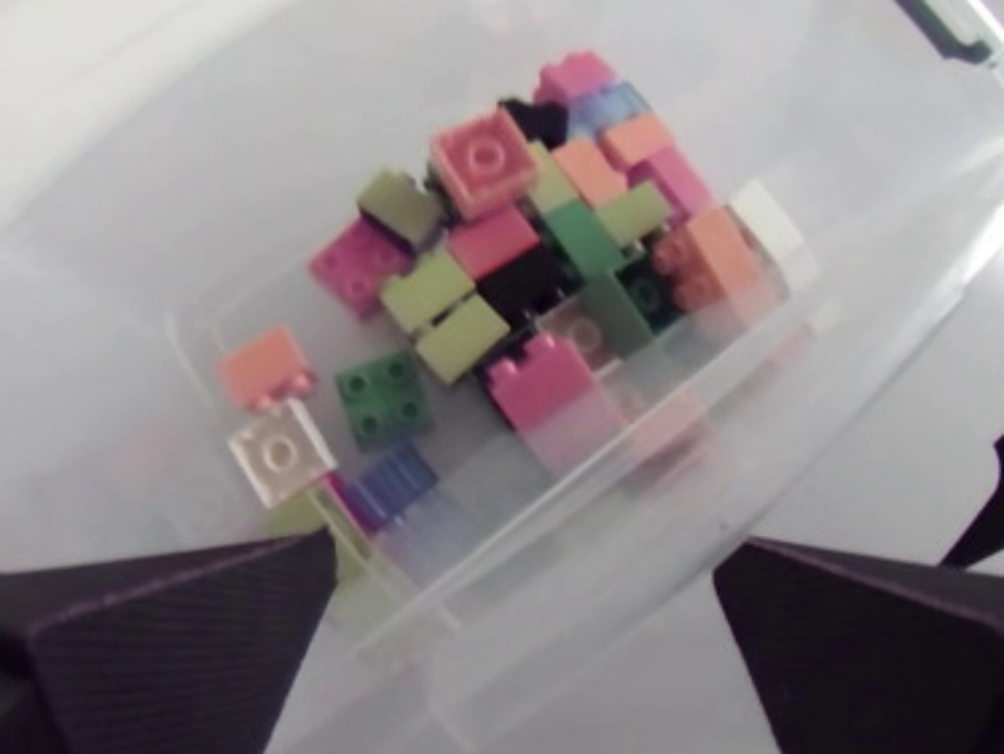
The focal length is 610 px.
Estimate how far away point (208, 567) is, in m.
0.066
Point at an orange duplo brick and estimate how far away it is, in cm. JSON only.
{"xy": [640, 138], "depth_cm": 24.1}
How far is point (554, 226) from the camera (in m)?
0.231
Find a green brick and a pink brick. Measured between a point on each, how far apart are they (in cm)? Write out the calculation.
Green brick: at (473, 328), depth ≈ 21.9 cm
Pink brick: at (489, 242), depth ≈ 22.4 cm
Difference across the image ≈ 3.3 cm
Depth difference = 22.4 - 21.9 = 0.5 cm
Straight-line distance = √(difference across the image² + depth difference²) = √(3.3² + 0.5²) = 3.3 cm
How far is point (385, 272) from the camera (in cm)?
23.5
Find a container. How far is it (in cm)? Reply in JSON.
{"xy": [122, 143], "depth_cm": 37.8}
